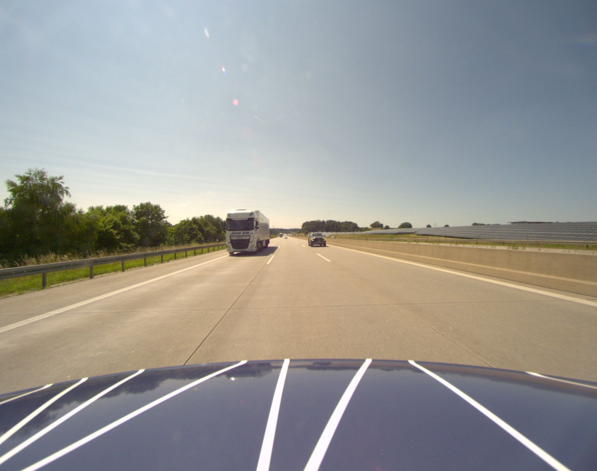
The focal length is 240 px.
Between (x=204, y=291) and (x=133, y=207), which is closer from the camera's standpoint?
(x=204, y=291)

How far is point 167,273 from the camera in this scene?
36.9 ft

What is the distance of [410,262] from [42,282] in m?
16.6

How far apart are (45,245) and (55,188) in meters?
6.35

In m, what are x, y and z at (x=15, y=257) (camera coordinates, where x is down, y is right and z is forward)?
(2.17, -28.15, 22.67)

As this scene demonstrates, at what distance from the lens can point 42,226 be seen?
25.4m

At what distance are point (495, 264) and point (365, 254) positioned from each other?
10.3 m

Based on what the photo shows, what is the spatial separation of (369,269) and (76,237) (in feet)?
116

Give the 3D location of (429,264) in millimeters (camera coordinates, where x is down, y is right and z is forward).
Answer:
(1378, 6057, 11549)

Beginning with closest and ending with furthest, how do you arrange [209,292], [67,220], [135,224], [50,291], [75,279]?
[209,292] < [50,291] < [75,279] < [67,220] < [135,224]

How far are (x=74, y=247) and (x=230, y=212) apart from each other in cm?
2226

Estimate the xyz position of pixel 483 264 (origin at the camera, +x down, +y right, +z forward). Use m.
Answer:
(0.99, 6.26, 8.52)

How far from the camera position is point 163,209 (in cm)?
5276

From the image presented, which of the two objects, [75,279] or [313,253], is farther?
[313,253]

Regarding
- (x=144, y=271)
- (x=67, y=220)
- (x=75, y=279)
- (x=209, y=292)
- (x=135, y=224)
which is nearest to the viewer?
(x=209, y=292)

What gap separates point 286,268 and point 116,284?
7006 millimetres

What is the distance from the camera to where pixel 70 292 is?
7652mm

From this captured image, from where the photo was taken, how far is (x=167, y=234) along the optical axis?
165ft

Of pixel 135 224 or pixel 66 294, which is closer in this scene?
pixel 66 294

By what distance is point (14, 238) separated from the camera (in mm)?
23602

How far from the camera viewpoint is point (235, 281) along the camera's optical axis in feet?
29.3

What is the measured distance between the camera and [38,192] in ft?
80.2

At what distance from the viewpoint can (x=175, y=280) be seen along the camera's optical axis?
9.48 metres
